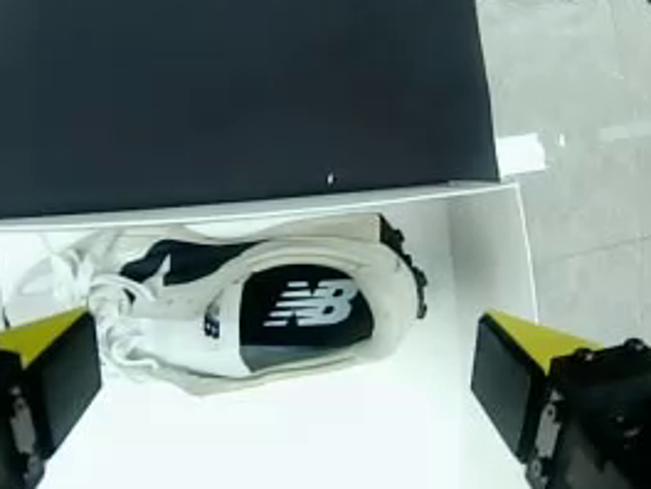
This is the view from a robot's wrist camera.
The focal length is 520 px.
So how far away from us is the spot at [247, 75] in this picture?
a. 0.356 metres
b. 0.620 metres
a. 0.356 metres
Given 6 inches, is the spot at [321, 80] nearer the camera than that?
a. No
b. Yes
a. No
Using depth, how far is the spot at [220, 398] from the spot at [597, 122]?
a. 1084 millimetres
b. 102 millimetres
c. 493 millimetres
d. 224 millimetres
a. 1084 millimetres
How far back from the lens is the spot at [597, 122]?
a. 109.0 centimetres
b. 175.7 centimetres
a. 109.0 centimetres
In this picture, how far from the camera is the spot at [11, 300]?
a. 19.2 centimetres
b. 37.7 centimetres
b. 37.7 centimetres
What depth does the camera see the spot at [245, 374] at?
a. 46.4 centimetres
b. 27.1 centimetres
b. 27.1 centimetres
